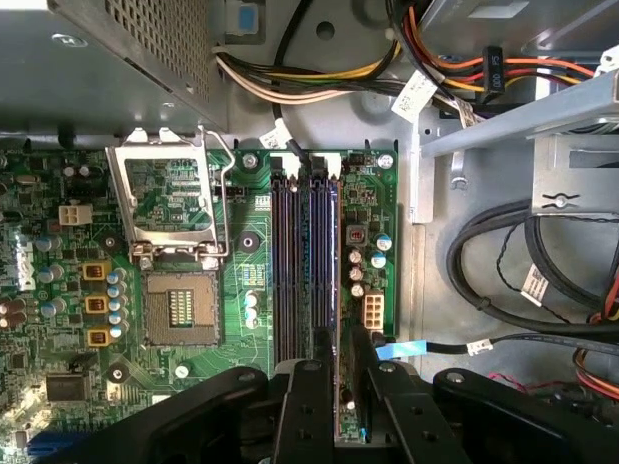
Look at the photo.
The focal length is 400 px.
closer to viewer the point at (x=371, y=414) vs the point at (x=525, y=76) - The point at (x=371, y=414).
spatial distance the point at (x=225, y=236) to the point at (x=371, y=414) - 5.1 inches.
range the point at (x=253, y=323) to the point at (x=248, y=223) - 2.2 inches.
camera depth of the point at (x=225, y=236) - 8.3 inches.
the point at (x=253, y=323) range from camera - 8.7 inches.
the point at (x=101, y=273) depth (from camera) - 8.3 inches.
